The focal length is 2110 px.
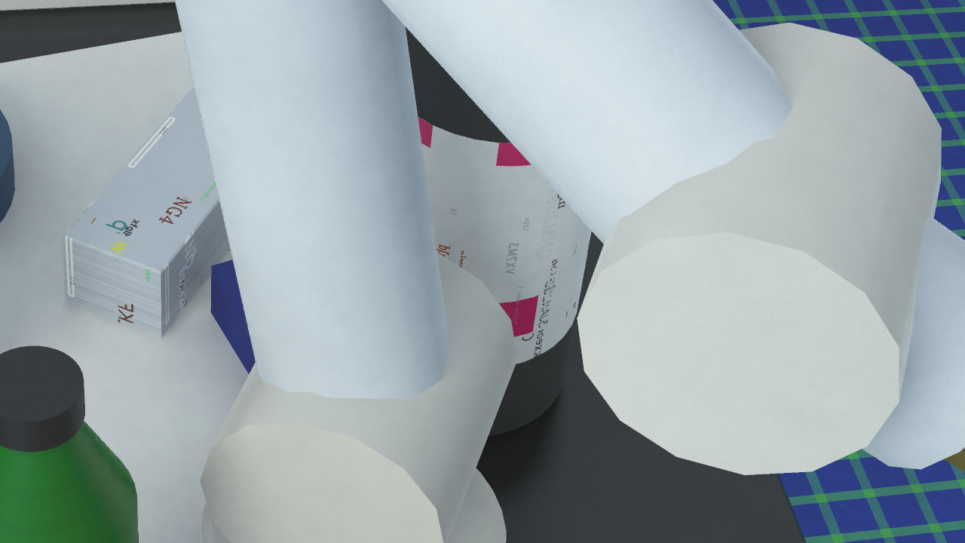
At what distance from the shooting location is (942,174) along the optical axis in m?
2.154

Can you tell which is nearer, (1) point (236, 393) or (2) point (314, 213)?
(2) point (314, 213)

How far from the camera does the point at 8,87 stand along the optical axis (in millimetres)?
977

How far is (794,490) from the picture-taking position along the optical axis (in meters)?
1.823

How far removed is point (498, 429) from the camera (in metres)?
0.849

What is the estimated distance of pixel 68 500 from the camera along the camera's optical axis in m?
0.620

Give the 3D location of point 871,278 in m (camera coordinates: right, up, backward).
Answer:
(0.097, -0.002, -0.523)

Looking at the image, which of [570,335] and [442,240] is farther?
[570,335]

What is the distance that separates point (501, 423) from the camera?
0.847 metres

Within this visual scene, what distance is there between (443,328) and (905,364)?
0.195 metres

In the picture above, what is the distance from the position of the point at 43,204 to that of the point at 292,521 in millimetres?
280

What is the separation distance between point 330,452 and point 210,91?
5.08 inches

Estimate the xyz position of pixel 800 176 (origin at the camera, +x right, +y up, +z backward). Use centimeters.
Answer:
(8.0, 2.4, -53.4)

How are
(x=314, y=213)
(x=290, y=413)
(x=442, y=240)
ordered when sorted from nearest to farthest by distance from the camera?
(x=314, y=213) < (x=290, y=413) < (x=442, y=240)

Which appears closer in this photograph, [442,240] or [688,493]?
[442,240]

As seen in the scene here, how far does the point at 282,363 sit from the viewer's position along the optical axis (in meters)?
0.673

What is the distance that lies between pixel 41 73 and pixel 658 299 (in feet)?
1.722

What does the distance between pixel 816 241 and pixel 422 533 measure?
21.7 cm

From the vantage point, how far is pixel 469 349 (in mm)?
715

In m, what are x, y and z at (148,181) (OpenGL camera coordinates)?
(-0.140, 0.038, -0.883)

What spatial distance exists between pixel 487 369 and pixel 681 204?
202mm

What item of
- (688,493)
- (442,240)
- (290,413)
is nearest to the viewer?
(290,413)

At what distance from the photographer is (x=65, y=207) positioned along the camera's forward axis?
92.3cm
